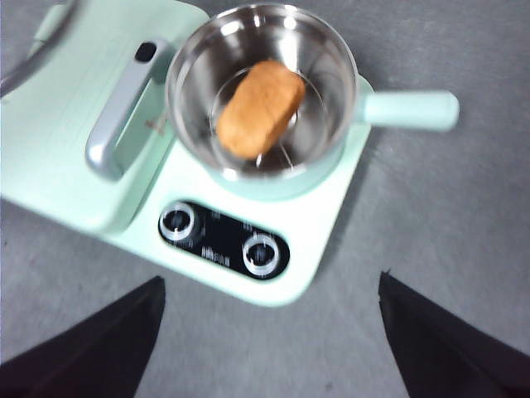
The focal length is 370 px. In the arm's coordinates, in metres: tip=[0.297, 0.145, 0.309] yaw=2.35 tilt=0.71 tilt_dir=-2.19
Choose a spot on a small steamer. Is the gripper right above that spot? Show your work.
Small steamer: pixel (189, 62)
Going straight down, the gripper lands at: (309, 312)
Error right in the image ≈ -0.086 m
Error up in the image ≈ 0.188 m
Image right, in the arm's axes = (cos(yaw), sin(yaw)) = (cos(2.35), sin(2.35)) = (-0.703, 0.711)
Image up, in the arm's axes = (-sin(yaw), cos(yaw)) = (-0.711, -0.703)
Move = error right × image right + error up × image up = -0.086 × (-0.703, 0.711) + 0.188 × (-0.711, -0.703) = (-0.073, -0.193) m
New position = tip + move = (0.297, 0.145) + (-0.073, -0.193) = (0.224, -0.048) m
Length of the move = √((-0.073)² + (-0.193)²) = 0.206 m
Lined up (within 0.02 m)? 0.206 ≥ 0.02, so no
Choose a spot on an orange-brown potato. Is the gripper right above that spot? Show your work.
Orange-brown potato: pixel (258, 109)
Going straight down, the gripper lands at: (309, 312)
Error right in the image ≈ -0.031 m
Error up in the image ≈ 0.150 m
Image right, in the arm's axes = (cos(yaw), sin(yaw)) = (cos(2.35), sin(2.35)) = (-0.703, 0.711)
Image up, in the arm's axes = (-sin(yaw), cos(yaw)) = (-0.711, -0.703)
Move = error right × image right + error up × image up = -0.031 × (-0.703, 0.711) + 0.150 × (-0.711, -0.703) = (-0.085, -0.127) m
New position = tip + move = (0.297, 0.145) + (-0.085, -0.127) = (0.212, 0.018) m
Length of the move = √((-0.085)² + (-0.127)²) = 0.153 m
Lined up (within 0.02 m)? 0.153 ≥ 0.02, so no
